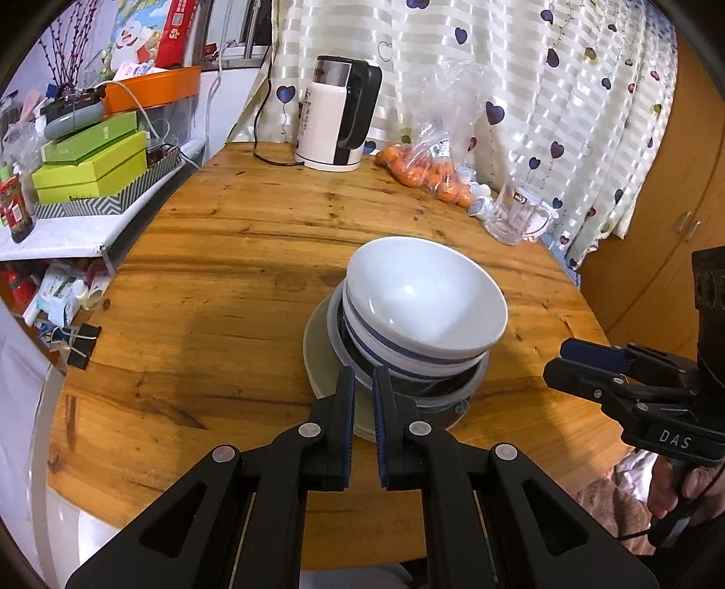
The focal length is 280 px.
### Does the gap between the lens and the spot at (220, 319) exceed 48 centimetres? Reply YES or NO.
NO

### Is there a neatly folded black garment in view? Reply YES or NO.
NO

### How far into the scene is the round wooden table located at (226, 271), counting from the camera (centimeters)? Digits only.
27.9

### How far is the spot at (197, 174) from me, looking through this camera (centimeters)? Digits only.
41.7

